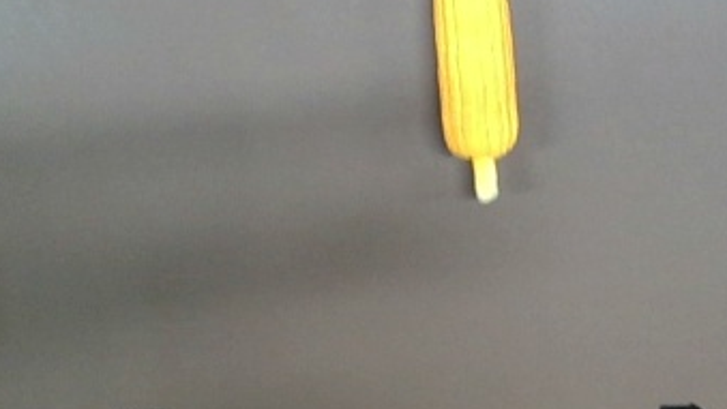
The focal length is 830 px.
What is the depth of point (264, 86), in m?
0.56
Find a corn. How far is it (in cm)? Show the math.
Location: (475, 43)
Edges: (435, 39), (512, 33)
Span in the image = √((512 − 435)² + (39 − 33)²) = 77 px
Actual span ≈ 4.8 cm
Distance = focal length × actual span ÷ span in the image = 830 × 4.8 ÷ 77 = 51.7 cm
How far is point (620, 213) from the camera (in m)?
0.57
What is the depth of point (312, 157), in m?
0.57
